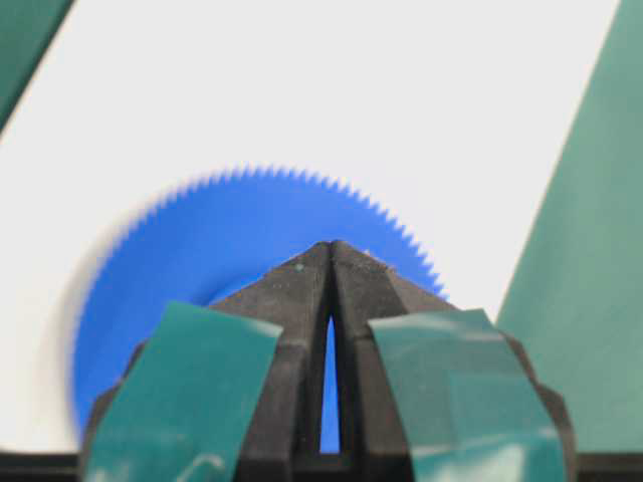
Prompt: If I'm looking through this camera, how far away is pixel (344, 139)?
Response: Pixel (344, 139) sits about 26.4 centimetres away.

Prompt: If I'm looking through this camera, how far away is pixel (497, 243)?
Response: Pixel (497, 243) sits about 26.8 centimetres away.

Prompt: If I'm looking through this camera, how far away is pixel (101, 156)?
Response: Pixel (101, 156) sits about 25.1 centimetres away.

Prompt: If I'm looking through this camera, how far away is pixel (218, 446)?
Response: Pixel (218, 446) sits about 6.2 centimetres away.

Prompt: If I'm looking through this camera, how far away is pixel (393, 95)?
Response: Pixel (393, 95) sits about 26.9 centimetres away.

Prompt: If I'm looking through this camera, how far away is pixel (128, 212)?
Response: Pixel (128, 212) sits about 24.9 centimetres away.

